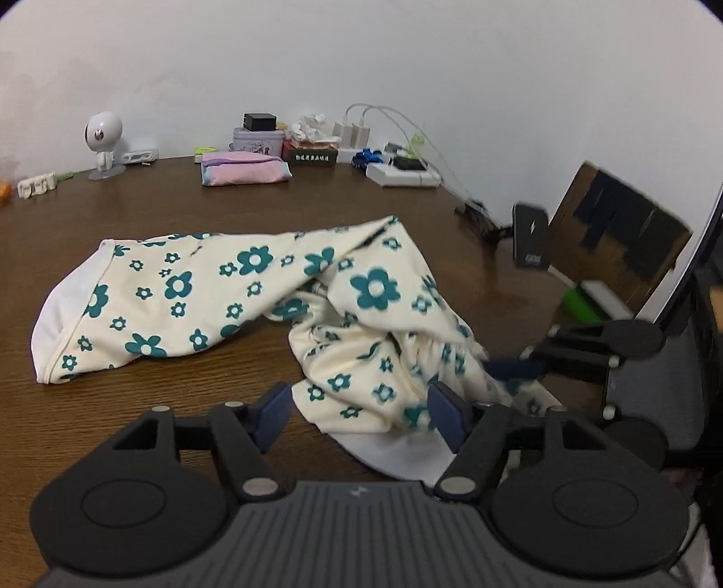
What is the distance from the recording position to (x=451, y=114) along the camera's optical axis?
780mm

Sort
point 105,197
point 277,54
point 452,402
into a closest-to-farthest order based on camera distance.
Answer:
1. point 452,402
2. point 105,197
3. point 277,54

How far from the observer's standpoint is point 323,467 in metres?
0.173

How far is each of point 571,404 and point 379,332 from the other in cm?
18.9

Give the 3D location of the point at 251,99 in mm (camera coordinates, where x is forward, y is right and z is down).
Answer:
(599, -236, -442)

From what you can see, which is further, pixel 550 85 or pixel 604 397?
pixel 550 85

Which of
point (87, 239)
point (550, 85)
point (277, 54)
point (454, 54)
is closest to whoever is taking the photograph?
point (87, 239)

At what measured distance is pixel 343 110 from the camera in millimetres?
688

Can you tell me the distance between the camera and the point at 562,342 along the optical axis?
0.621ft

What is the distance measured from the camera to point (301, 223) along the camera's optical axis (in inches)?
16.14

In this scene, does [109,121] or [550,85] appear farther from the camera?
[550,85]

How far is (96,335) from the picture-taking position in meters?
0.177

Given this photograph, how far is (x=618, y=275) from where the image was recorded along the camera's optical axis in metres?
0.703

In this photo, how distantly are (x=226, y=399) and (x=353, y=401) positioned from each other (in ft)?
0.265

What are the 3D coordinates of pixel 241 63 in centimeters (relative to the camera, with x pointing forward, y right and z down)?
(53.8, -25.0, -50.7)

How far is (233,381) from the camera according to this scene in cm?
20.6

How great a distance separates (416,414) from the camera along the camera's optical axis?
0.632 feet

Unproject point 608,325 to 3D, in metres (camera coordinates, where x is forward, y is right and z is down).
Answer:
(0.173, 0.159, 0.013)

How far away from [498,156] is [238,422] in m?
1.068

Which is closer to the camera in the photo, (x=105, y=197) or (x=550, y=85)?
(x=105, y=197)

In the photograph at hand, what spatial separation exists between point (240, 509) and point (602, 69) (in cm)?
146.8

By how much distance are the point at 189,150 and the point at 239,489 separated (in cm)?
75.7

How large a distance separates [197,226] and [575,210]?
3.149ft
